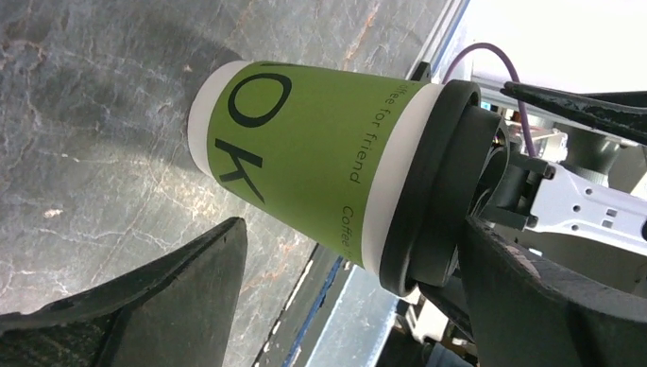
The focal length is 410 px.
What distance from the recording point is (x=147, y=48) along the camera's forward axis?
0.154 meters

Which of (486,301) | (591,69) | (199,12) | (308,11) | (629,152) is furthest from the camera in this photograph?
(629,152)

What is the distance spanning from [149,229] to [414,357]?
3.537ft

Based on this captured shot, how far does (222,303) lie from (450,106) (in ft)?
0.302

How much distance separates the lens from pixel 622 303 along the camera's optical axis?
0.220ft

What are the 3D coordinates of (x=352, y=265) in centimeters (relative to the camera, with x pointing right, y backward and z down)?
(3.4, -46.5, 9.2)

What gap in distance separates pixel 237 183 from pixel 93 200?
2.06 inches

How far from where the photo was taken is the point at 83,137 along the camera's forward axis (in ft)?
0.477

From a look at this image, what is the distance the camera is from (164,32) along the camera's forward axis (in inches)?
6.20

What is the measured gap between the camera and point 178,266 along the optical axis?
0.318ft

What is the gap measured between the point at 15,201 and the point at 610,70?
713mm

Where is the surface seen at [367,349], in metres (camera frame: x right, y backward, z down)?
(0.077, -0.702, 0.283)

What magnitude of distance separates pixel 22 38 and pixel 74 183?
51mm

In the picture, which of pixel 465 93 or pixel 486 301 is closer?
pixel 486 301

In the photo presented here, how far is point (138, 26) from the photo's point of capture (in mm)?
148

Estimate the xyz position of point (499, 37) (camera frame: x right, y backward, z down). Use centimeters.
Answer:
(28.3, -62.8, -23.5)

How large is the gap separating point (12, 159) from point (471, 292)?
144 mm

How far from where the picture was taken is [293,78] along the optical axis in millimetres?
164

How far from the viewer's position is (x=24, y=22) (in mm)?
119

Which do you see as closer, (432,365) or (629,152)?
(629,152)

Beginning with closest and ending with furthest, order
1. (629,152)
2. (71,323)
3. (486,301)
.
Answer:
(71,323)
(486,301)
(629,152)

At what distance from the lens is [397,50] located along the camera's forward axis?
1.219 feet
